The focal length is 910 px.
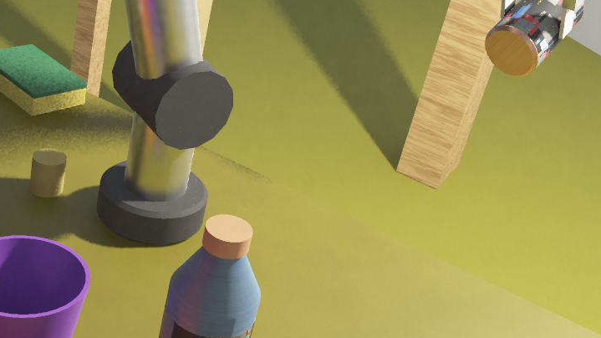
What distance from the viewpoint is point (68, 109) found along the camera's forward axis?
98.0 centimetres

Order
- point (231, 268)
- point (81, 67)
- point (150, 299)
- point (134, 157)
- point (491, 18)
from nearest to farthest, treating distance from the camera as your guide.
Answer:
point (231, 268)
point (150, 299)
point (134, 157)
point (81, 67)
point (491, 18)

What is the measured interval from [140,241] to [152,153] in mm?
80

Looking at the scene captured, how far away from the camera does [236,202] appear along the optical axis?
2.942ft

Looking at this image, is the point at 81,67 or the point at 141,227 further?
the point at 81,67

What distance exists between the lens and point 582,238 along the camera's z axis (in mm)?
2756

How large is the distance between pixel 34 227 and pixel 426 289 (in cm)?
35.5

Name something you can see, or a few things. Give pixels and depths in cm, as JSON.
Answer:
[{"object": "sponge", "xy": [32, 79], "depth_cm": 96.0}, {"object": "bottle", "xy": [211, 300], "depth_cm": 56.8}, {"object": "cup", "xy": [18, 290], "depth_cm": 64.0}, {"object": "can", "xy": [529, 29], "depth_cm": 98.3}]

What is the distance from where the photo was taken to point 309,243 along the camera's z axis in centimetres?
86.4

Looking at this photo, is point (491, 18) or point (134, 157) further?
point (491, 18)

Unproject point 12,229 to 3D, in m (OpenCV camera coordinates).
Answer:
(-0.244, 0.051, 0.780)

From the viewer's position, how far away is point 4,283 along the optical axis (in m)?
0.633

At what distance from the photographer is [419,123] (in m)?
2.759

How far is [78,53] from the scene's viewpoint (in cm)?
228.0

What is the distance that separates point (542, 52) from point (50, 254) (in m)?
0.596

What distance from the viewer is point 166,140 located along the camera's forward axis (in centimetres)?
75.2

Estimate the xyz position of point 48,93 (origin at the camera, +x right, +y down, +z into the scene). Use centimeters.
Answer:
(-26.1, -7.8, 94.8)

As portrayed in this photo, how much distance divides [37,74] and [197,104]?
299mm
